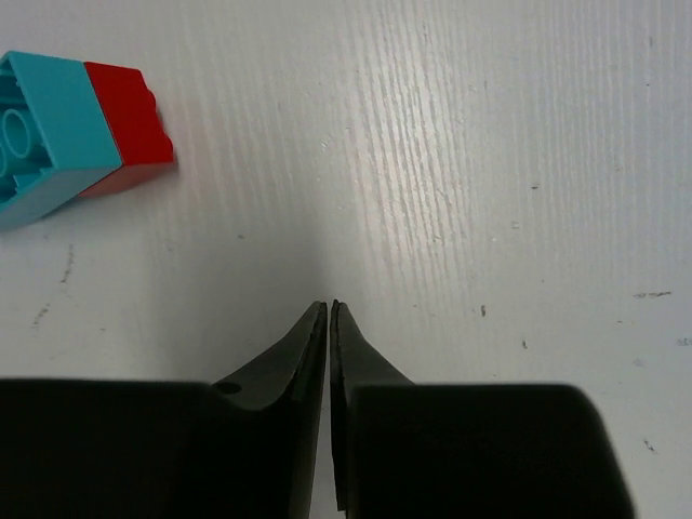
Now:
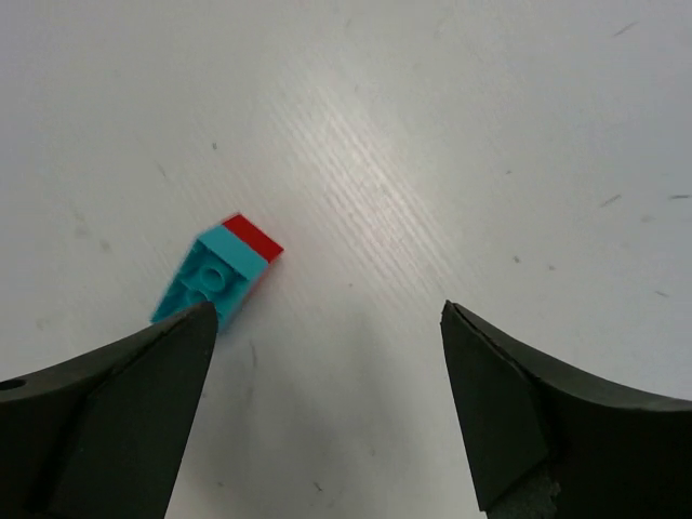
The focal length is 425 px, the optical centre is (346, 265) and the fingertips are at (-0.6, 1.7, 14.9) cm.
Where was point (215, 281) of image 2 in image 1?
[20, 140]
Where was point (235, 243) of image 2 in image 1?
[77, 100]
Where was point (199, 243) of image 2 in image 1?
[8, 64]
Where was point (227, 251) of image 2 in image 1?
[46, 101]
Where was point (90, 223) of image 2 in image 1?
out of view
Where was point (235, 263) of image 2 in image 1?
[44, 125]
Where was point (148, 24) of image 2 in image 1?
out of view
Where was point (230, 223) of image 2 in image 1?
[99, 69]
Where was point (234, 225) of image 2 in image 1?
[104, 76]
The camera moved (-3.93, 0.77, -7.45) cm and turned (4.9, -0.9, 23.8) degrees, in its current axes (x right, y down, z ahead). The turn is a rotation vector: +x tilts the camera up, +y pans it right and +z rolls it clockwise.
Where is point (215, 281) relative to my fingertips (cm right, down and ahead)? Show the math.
Same point in image 1: (20, 140)
Lens distortion: small
With the camera's turn undone = (20, 140) rotated by (-4.9, 0.9, -23.8) degrees = (18, 316)
Disparity in x = 18 - 215 = -197 px
Pixels from centre = 18 - 346 = -328 px
Depth = (focal length × move right - pixels from centre × move ahead) / disparity = (425 × (-3.93) - (-328) × (-7.45)) / (-197) = (-1670.25 - 2443.6) / (-197) = -4113.85 / (-197) = 20.9 cm
Right of the camera = (x - centre x) × depth / focal length = (215 - 346) × 20.9 / 425 = -6.4 cm
Down from the camera = (y - centre y) × depth / focal length = (281 - 265) × 20.9 / 425 = 0.8 cm
From the fingertips = (right, down, depth) - fingertips = (-6.4, 0.8, 20.9) - (-0.6, 1.7, 14.9) = (-5.8, -0.9, 6.0) cm
If I closed now, would that point be between the fingertips? no
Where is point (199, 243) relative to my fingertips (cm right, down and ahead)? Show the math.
Same point in image 1: (8, 64)
Lens distortion: small
With the camera's turn undone = (8, 64) rotated by (-4.9, 0.9, -23.8) degrees = (-17, 253)
Disparity in x = -17 - 199 = -216 px
Pixels from centre = -17 - 346 = -363 px
Depth = (focal length × move right - pixels from centre × move ahead) / disparity = (425 × (-3.93) - (-363) × (-7.45)) / (-216) = (-1670.25 - 2704.35) / (-216) = -4374.6 / (-216) = 20.3 cm
Right of the camera = (x - centre x) × depth / focal length = (199 - 346) × 20.3 / 425 = -7.0 cm
Down from the camera = (y - centre y) × depth / focal length = (243 - 265) × 20.3 / 425 = -1.1 cm
From the fingertips = (right, down, depth) - fingertips = (-7.0, -1.1, 20.3) - (-0.6, 1.7, 14.9) = (-6.4, -2.8, 5.4) cm
If I closed now, would that point be between the fingertips? no
